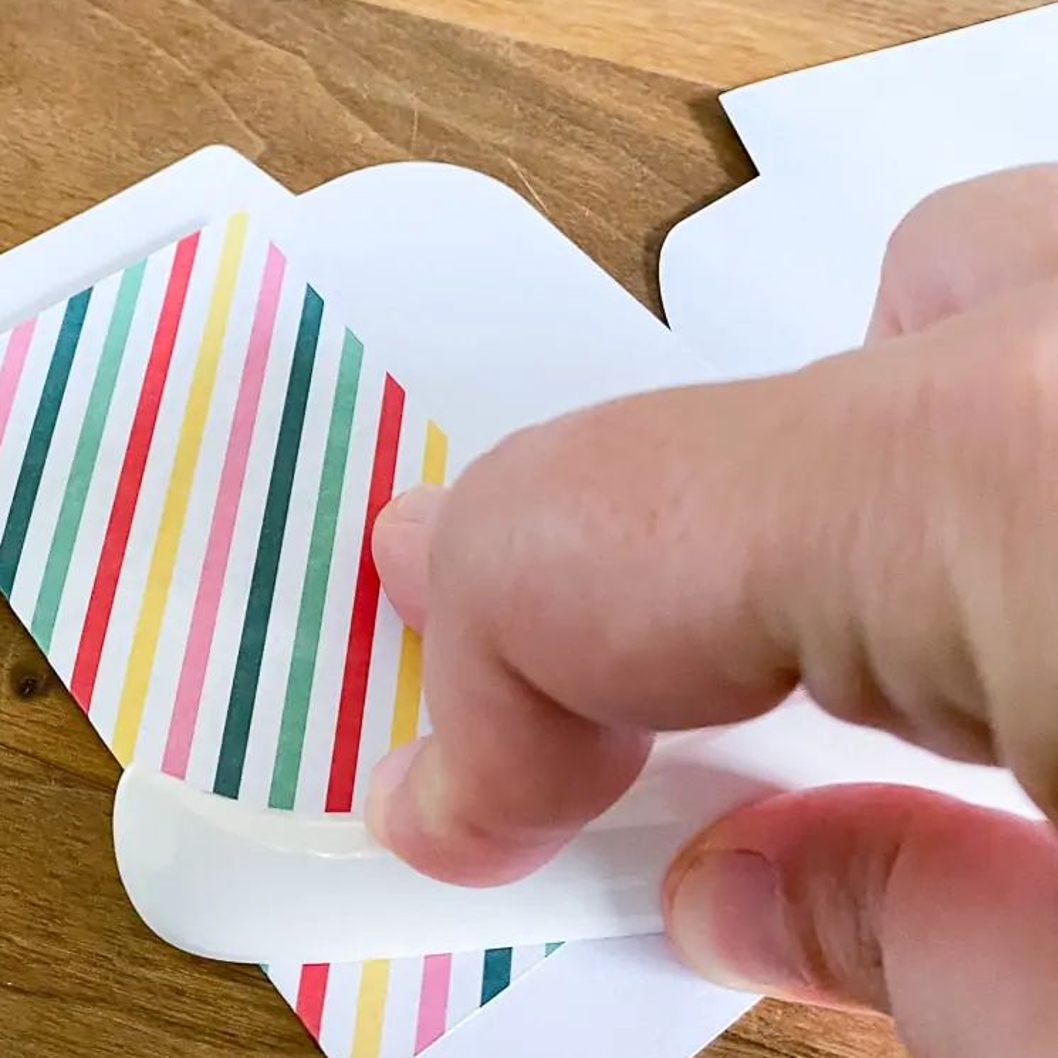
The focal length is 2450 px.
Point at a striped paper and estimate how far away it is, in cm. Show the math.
Position in the image: (212, 555)
Opposite edges: (88, 290), (422, 1045)
Size in pixels = √((422 - 88)² + (1045 - 290)²) = 826 px
Physical size ≈ 9.1 cm
Depth = focal length · physical size / size in pixels = 2450 · 9.1 / 826 = 27.0 cm
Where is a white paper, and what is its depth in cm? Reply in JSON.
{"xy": [484, 386], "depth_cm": 28.1}
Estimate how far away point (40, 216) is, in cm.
29.0
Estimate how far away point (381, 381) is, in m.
0.28
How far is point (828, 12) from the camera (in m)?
0.31
